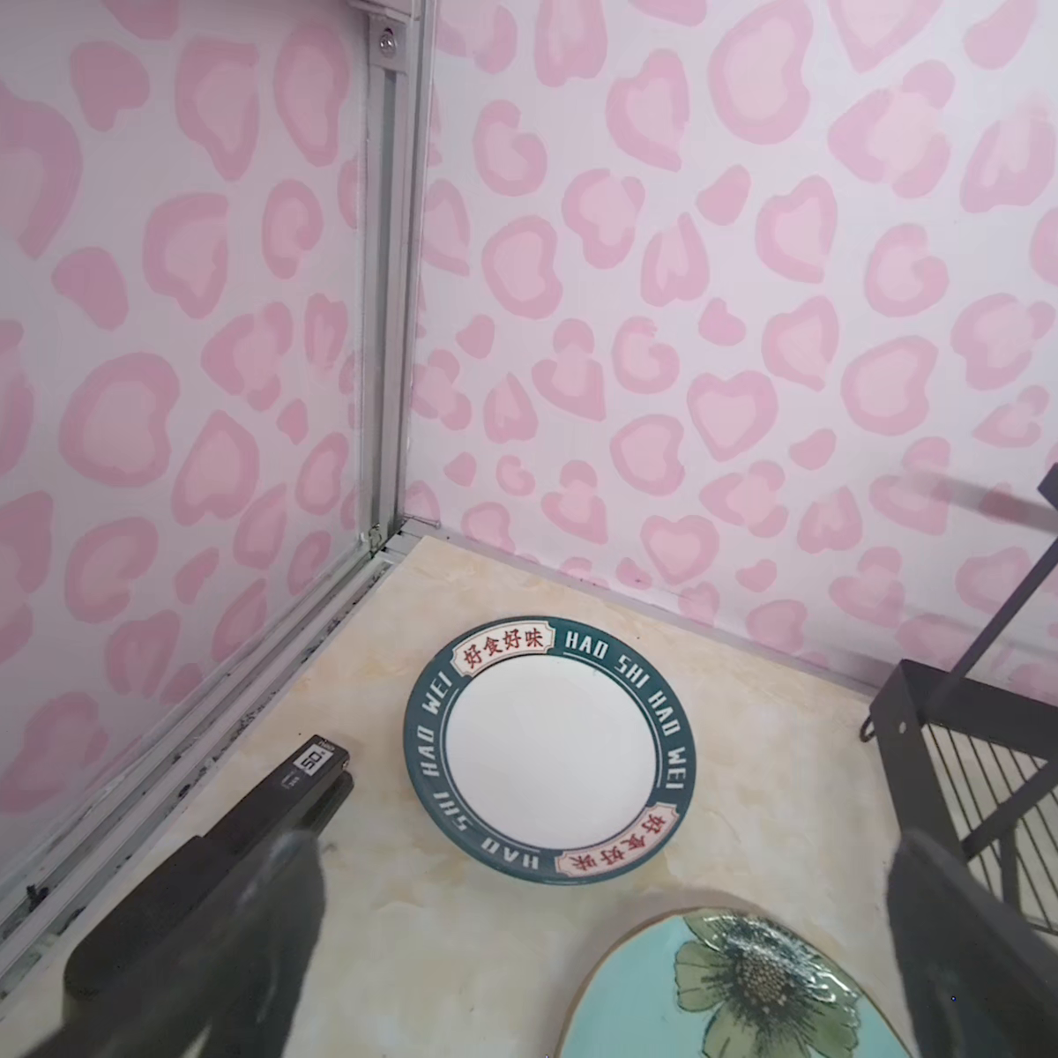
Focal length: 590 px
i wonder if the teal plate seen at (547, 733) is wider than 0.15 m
yes
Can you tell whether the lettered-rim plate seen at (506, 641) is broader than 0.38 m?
no
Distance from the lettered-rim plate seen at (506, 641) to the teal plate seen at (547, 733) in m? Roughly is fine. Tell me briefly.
My estimate is 0.08 m.
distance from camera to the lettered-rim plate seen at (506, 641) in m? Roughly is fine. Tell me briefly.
Estimated at 0.47 m.
